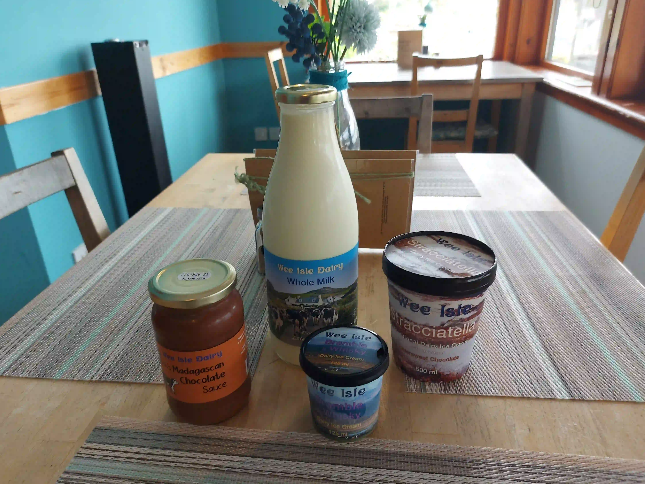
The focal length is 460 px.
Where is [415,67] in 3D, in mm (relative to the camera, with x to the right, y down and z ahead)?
(435, -816, 2153)

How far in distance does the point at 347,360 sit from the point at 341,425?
58 mm

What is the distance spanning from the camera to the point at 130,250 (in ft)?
2.52

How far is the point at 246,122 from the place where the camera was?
3.01m

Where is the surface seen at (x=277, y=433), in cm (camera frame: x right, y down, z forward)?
(-4, 17, 41)

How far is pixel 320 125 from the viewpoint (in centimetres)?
42

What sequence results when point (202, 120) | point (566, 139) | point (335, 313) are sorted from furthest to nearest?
point (202, 120)
point (566, 139)
point (335, 313)

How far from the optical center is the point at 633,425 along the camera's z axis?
41cm

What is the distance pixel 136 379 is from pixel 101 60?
132 centimetres

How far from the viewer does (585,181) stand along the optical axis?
186cm

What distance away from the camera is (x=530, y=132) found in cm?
249

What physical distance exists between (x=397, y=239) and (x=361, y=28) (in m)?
0.42

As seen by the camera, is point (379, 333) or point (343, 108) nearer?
point (379, 333)

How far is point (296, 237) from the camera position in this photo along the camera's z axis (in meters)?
0.43

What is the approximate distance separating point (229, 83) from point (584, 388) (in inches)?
112

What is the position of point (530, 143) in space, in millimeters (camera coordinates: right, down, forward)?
(1131, -534, 2499)

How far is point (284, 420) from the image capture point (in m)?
0.43

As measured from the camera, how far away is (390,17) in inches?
113

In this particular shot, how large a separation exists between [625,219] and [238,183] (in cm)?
78

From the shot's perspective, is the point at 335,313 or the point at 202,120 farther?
the point at 202,120

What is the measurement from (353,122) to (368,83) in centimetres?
158

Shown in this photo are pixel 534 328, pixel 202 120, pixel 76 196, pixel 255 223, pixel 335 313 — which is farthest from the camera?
pixel 202 120

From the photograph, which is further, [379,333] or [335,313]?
[379,333]
